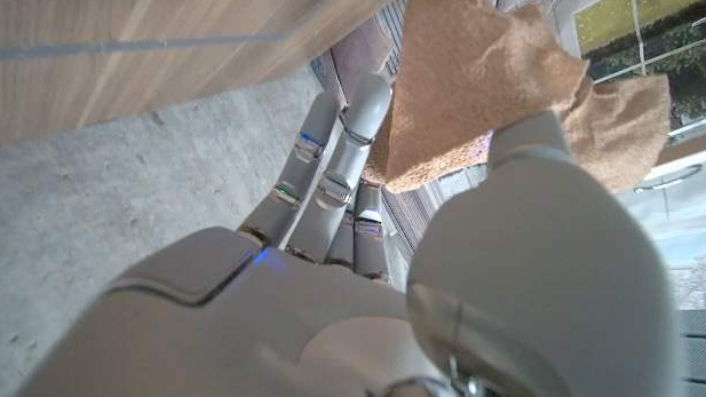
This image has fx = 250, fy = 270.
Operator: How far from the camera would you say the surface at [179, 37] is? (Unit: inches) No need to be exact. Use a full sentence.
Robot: The range from the camera to the surface at [179, 37] is 12in.
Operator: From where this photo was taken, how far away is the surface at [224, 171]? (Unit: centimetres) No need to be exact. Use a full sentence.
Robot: In camera coordinates, the surface at [224, 171] has a depth of 56cm.
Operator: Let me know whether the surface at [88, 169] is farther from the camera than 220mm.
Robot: Yes.
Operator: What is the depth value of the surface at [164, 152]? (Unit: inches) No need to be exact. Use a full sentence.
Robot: Looking through the camera, the surface at [164, 152] is about 19in away.
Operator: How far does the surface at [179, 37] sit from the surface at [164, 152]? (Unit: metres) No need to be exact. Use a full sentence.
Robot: The distance from the surface at [164, 152] to the surface at [179, 37] is 0.25m.
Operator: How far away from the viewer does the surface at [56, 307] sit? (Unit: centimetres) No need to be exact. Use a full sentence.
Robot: In camera coordinates, the surface at [56, 307] has a depth of 34cm.
